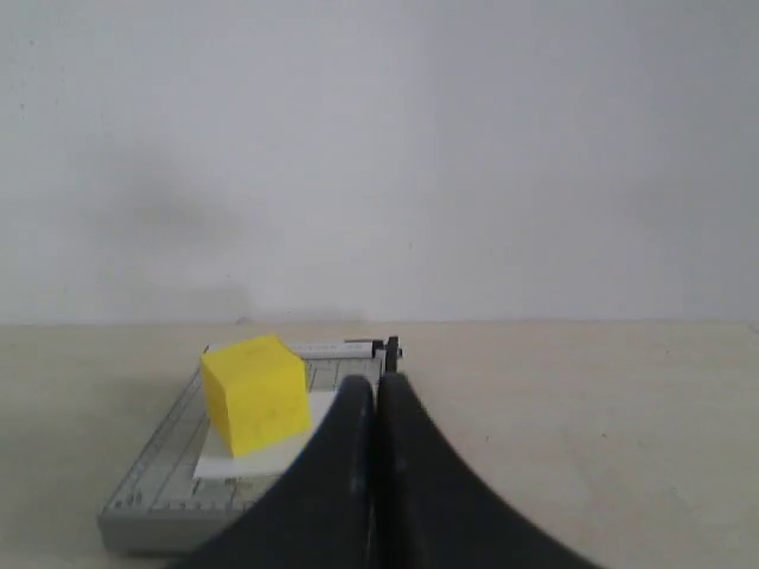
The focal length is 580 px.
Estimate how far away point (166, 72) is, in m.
0.625
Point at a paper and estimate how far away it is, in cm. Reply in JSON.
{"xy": [217, 462], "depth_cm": 42.1}
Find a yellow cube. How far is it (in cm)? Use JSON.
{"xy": [254, 378], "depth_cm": 41.6}
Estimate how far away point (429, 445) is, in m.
0.088
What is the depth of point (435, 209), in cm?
66.1
